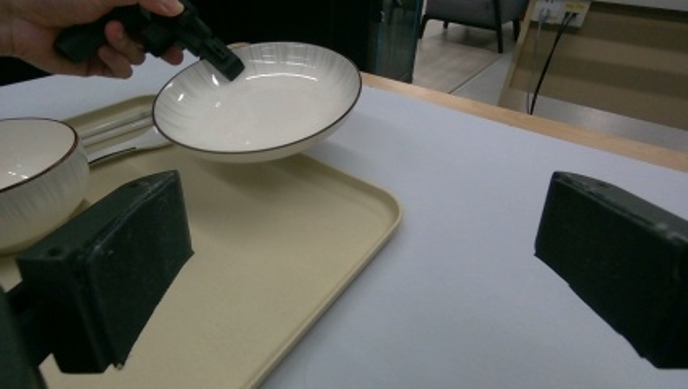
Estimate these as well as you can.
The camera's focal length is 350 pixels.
Is it more than 20 inches from the camera to the plate at (260,96)?
Answer: no
Depth-wise, how much farther is the point at (453,122) than the point at (495,154), in inches?
Answer: 2.4 inches
Judging from the image, how far is the plate at (260,96) from the point at (448,140), in inches?
Answer: 8.3 inches
camera distance: the tray at (268,268) less than the point at (94,130)?
Answer: yes
Is the point at (47,128) less than 21 inches away from where the picture was taken?
Answer: yes
Quick one: the point at (245,260) or the point at (315,119), which is farther out from the camera?
Answer: the point at (315,119)
